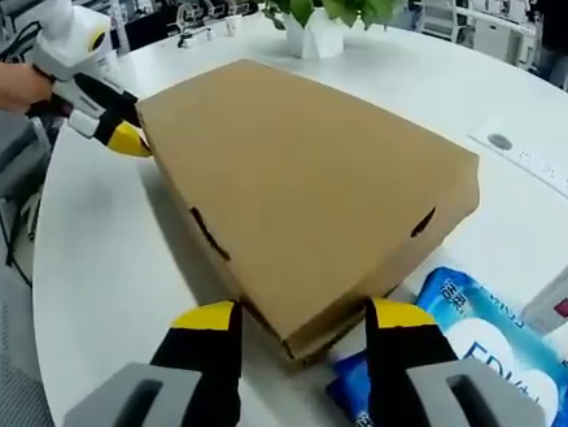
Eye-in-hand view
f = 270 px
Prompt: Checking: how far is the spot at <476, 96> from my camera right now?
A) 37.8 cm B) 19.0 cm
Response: A)

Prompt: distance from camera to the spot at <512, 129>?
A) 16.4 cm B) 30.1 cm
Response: B)

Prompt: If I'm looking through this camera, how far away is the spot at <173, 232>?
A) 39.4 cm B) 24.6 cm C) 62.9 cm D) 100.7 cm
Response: B)

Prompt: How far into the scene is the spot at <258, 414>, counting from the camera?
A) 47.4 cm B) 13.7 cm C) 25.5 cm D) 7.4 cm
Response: B)

